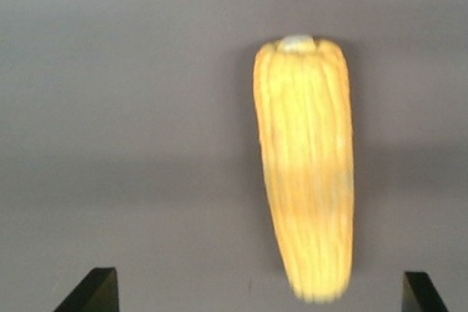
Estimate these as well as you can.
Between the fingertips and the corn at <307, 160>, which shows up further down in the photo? the fingertips
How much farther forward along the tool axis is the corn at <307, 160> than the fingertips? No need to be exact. ~9 cm
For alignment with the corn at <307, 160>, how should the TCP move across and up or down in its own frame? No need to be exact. right: 2 cm, up: 2 cm
